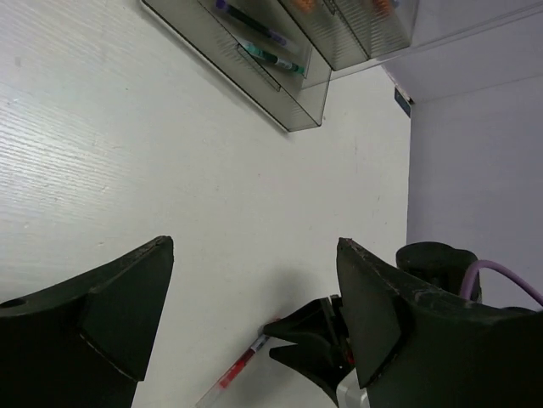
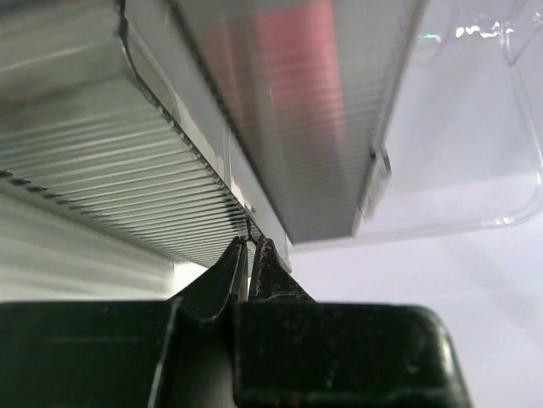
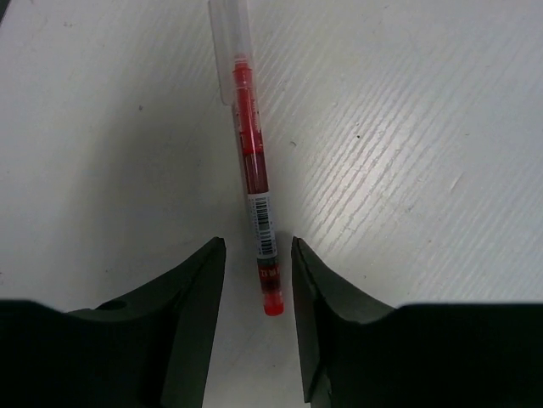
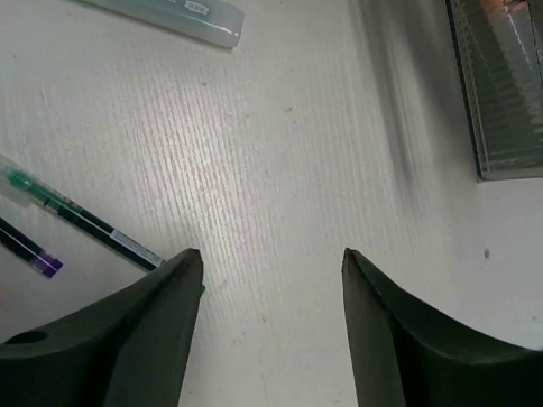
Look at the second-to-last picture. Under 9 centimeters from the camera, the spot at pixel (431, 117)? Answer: No.
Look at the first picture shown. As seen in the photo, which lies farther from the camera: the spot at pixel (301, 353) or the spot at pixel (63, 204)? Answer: spot at pixel (301, 353)
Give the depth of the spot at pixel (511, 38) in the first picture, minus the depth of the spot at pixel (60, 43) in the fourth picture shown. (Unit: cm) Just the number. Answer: 39.9
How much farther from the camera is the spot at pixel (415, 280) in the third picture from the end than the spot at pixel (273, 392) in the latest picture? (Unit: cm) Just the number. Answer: 44.2
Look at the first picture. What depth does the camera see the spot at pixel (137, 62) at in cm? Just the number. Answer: 30.4
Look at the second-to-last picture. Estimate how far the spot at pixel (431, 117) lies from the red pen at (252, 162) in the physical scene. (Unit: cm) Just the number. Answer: 8.1
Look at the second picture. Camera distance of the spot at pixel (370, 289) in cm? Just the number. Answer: 71.5
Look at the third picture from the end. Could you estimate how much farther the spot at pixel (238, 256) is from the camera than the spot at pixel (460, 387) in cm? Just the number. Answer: 8.6
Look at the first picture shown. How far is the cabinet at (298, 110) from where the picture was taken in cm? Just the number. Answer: 40.6
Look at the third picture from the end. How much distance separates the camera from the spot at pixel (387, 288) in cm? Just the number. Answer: 70.9
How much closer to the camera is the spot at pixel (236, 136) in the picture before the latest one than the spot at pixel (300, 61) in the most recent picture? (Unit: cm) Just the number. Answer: 12.7
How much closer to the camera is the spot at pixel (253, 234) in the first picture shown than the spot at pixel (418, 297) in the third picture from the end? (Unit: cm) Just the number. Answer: 28.4
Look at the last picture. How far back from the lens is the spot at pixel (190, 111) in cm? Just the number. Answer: 25.1
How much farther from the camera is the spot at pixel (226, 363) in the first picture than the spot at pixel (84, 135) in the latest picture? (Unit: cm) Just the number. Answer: 13.3
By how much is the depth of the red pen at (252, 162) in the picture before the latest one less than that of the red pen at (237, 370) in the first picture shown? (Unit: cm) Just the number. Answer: 22.5
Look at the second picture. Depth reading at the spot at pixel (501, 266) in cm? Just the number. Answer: 68.0
